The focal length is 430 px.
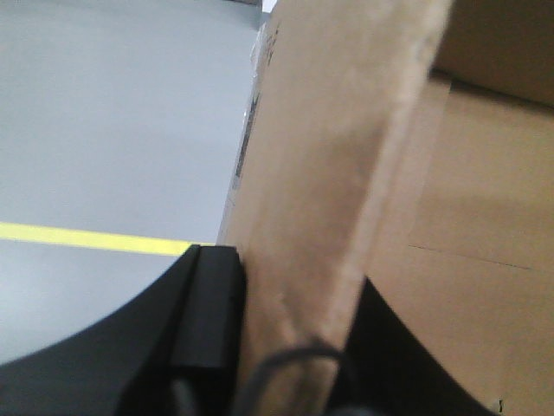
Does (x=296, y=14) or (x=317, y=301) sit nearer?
(x=317, y=301)

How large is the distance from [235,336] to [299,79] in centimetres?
6.2

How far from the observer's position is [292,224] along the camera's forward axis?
7.9cm

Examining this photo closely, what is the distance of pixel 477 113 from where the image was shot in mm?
339

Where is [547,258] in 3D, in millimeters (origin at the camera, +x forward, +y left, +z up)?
(344, -225, -55)

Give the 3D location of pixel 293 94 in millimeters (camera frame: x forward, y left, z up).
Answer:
(107, -7, 24)

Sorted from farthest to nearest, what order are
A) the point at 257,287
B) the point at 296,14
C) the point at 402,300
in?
1. the point at 402,300
2. the point at 296,14
3. the point at 257,287

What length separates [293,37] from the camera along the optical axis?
0.424 ft

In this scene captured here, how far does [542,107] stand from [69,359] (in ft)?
1.261

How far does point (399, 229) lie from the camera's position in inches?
13.26

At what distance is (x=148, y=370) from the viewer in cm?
6.1

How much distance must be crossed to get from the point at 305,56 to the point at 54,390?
0.282 feet

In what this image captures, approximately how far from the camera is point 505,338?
34.6 cm

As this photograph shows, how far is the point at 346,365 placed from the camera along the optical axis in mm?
68

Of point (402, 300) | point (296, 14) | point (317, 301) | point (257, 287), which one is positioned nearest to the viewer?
point (317, 301)

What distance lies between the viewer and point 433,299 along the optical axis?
1.107 ft

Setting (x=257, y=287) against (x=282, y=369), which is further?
(x=257, y=287)

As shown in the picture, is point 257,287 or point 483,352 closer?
point 257,287

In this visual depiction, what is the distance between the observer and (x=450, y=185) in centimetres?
33.8

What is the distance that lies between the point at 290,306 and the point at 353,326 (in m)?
0.015

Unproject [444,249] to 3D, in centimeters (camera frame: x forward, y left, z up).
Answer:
(33.8, -14.0, -4.6)

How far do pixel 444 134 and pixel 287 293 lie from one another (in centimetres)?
30.8
